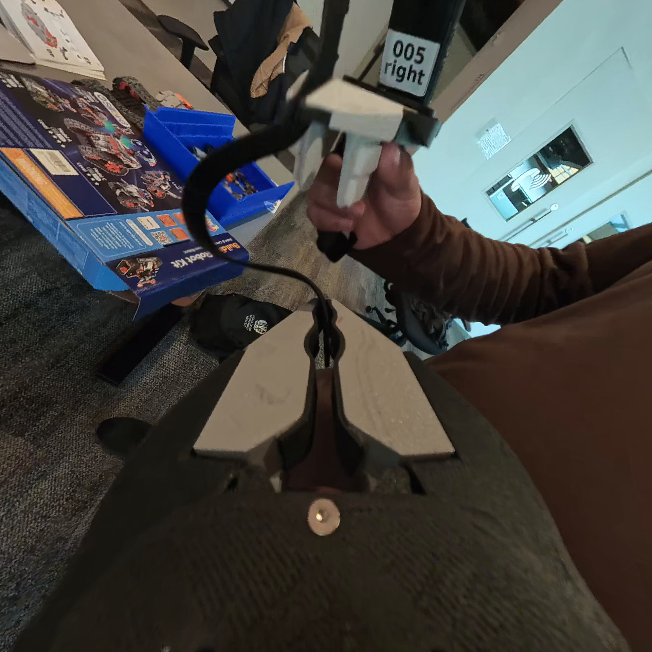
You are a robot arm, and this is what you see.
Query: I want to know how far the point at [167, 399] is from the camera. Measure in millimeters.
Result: The camera is 1015 mm from the point at [167, 399].
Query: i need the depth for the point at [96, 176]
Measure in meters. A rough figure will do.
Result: Somewhere near 0.39 m.
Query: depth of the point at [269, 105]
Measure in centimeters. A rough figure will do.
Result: I'd say 135 cm.
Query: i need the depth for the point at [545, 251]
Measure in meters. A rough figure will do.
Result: It's roughly 0.34 m from the lens.
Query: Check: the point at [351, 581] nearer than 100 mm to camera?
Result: Yes.
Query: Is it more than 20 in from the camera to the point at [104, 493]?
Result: Yes.
